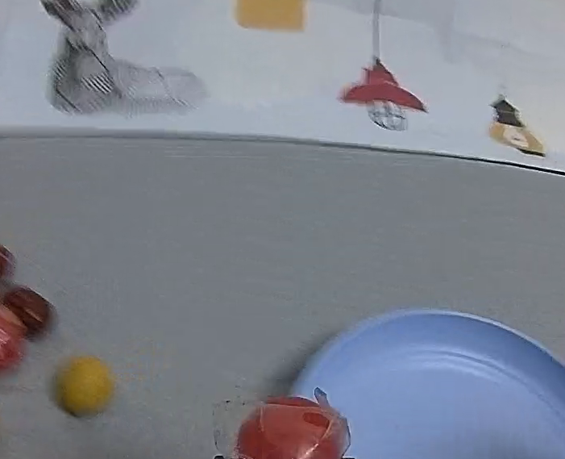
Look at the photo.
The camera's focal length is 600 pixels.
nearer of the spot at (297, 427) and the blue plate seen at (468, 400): the spot at (297, 427)
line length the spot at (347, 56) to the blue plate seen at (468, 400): 332 millimeters
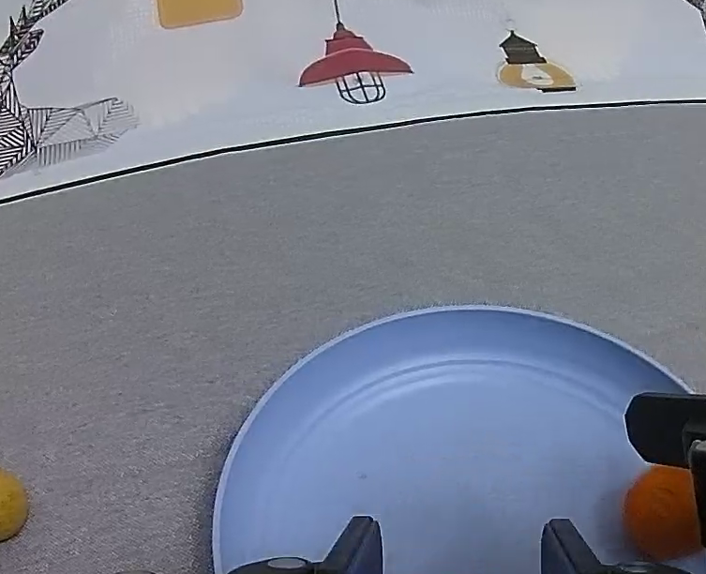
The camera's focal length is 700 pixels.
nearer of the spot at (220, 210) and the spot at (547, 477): the spot at (547, 477)
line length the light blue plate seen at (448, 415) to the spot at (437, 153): 203 millimeters
